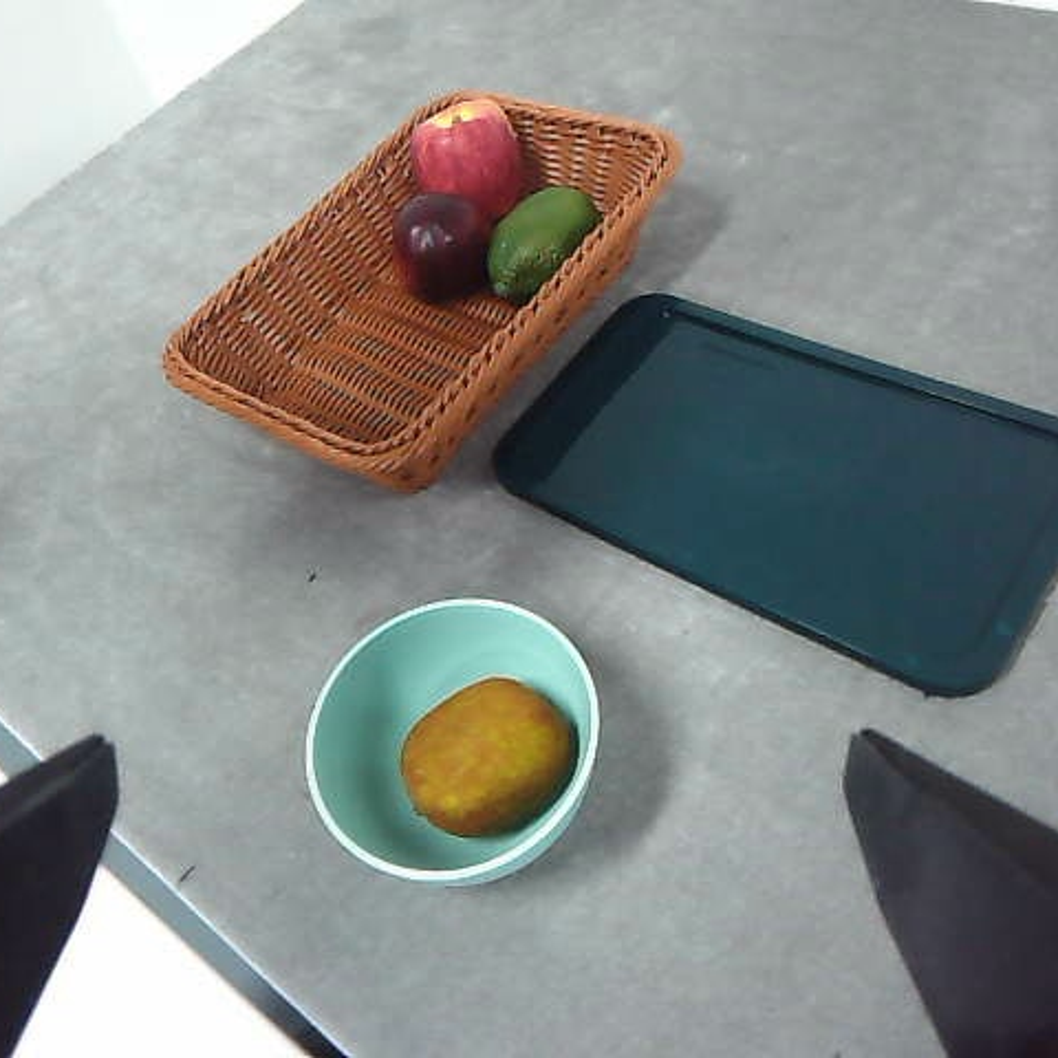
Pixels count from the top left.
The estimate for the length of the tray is 26.9 cm.
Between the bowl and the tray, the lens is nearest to the bowl.
